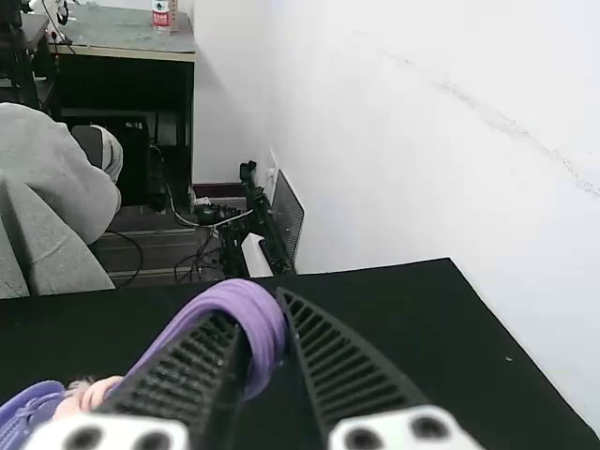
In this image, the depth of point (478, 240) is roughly 608 mm.
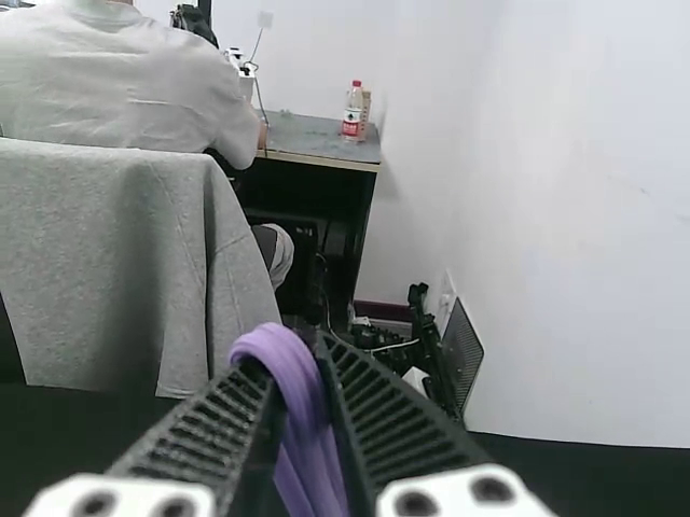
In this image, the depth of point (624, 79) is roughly 796 mm.
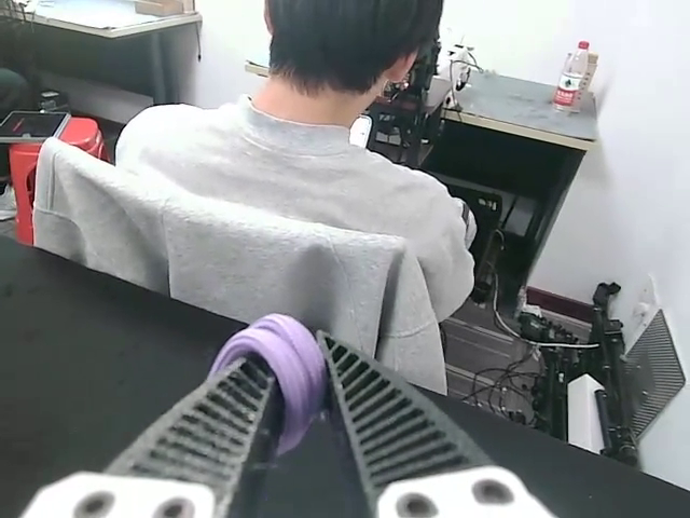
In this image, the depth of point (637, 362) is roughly 1332 mm.
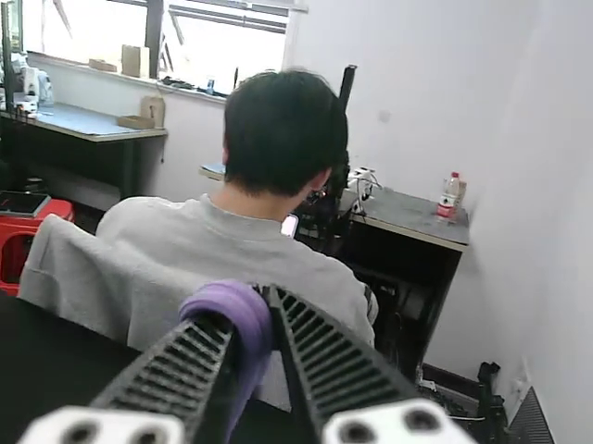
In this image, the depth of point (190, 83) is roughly 2193 mm.
